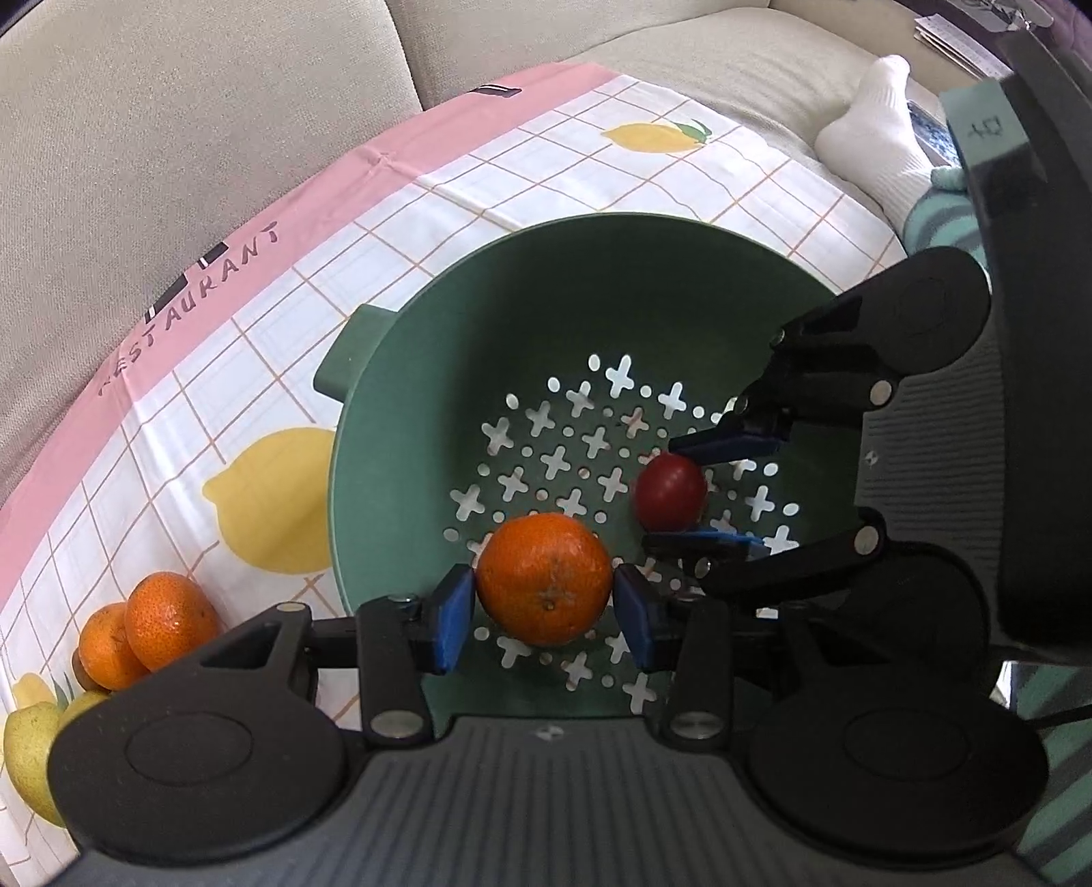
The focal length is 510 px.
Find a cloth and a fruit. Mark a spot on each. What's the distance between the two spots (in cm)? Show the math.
Cloth: at (477, 178), depth ~ 30.2 cm
Fruit: at (669, 492), depth ~ 19.7 cm
Gap in the image plane ~ 22.1 cm
Depth gap = 30.2 - 19.7 = 10.5 cm
Distance = sqrt(gap in the image plane**2 + depth gap**2) = sqrt(22.1**2 + 10.5**2) = 24.5 cm
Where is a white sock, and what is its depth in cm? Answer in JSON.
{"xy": [873, 142], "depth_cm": 32.1}
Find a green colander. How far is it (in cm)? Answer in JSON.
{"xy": [614, 287], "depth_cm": 20.0}
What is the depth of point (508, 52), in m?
0.39
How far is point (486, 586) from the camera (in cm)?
14.8
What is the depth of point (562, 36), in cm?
41.0
